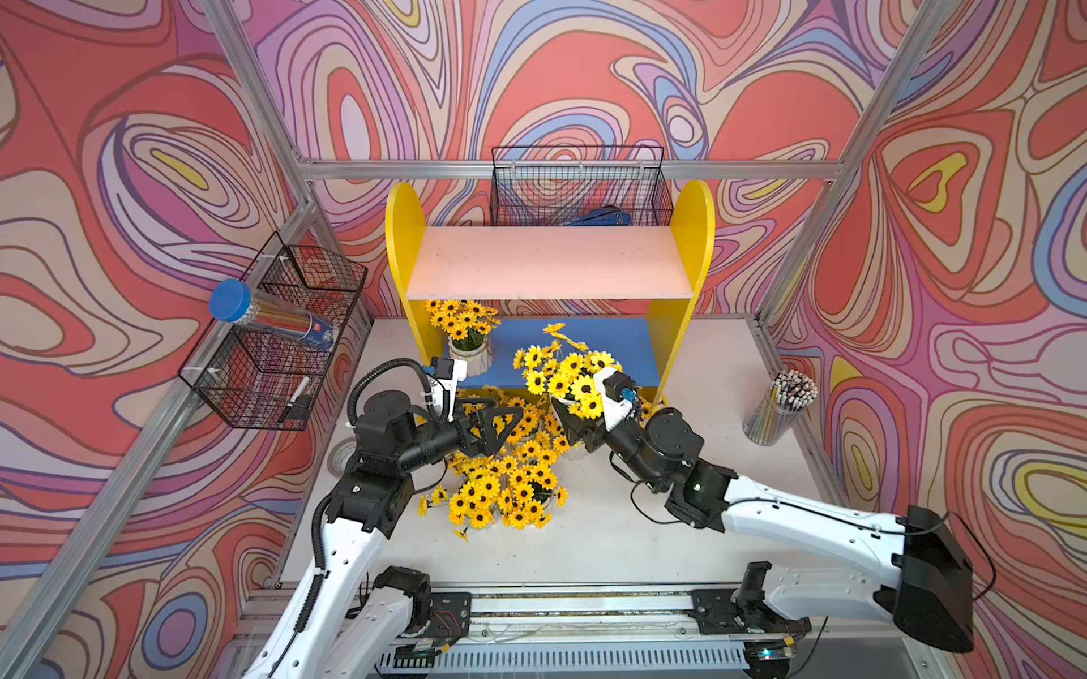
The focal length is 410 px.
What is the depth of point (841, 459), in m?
0.950
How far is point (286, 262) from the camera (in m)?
0.831
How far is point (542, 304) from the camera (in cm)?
123.2
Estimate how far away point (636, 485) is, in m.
0.570
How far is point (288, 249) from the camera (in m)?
0.833
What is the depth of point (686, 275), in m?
0.734
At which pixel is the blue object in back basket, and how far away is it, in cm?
(611, 216), 89.8 cm
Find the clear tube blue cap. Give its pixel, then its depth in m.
(232, 301), 0.640 m
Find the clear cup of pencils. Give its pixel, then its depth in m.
(788, 395), 0.837 m
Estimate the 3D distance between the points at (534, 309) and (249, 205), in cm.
71.1
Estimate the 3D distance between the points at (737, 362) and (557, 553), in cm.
69.1
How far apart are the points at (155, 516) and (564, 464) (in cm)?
68.9
